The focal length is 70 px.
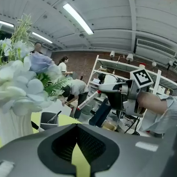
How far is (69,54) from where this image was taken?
378.6 cm

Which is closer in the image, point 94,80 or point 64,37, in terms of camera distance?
point 94,80

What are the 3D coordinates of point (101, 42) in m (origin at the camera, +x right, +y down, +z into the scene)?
(0.639, -2.047, 2.762)

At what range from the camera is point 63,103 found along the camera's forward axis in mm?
1450

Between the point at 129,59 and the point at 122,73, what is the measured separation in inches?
24.12

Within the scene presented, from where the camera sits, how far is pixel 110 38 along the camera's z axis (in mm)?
2311

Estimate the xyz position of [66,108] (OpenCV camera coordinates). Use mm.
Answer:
(-485, 447, 1427)

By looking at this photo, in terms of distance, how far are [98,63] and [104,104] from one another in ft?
6.62

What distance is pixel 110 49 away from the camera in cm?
264.4

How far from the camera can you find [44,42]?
343.6cm

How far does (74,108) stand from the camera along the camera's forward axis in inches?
61.44

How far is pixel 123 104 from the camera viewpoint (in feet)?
0.71

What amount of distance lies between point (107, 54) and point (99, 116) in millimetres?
2566

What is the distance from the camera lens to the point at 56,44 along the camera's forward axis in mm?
3511

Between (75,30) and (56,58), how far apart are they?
2861mm

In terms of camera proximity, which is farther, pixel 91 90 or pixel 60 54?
pixel 60 54
